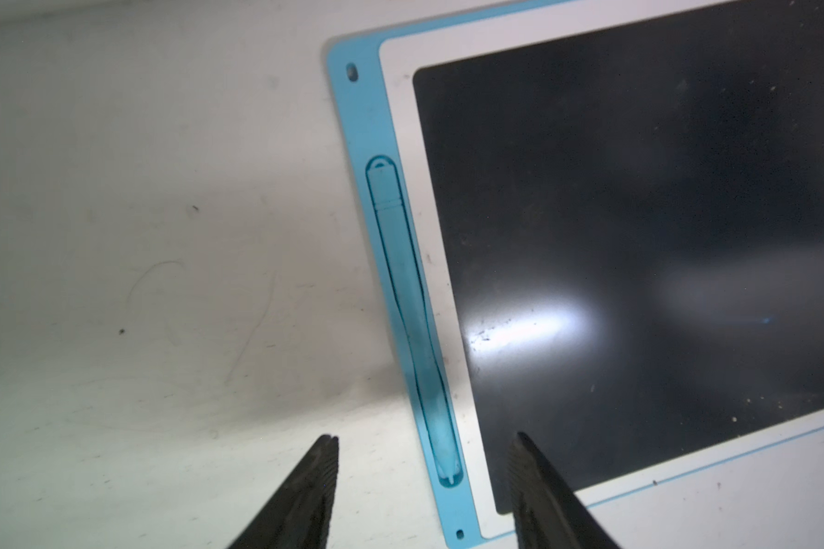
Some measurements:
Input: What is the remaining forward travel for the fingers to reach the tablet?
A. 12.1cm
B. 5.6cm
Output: B.
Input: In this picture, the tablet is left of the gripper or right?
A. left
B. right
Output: B.
